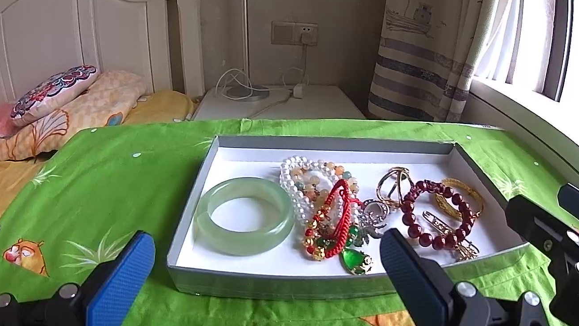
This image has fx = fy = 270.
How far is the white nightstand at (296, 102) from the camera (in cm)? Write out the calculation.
Physical span ≈ 51.2 cm
Endpoints: (200, 102), (351, 102)
Span in pixels = 351 − 200 = 151 px
Depth = focal length × physical span ÷ span in pixels = 270 × 51.2 ÷ 151 = 91.5 cm
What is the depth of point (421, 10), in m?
0.60
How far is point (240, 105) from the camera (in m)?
0.85
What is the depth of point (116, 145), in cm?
33.3
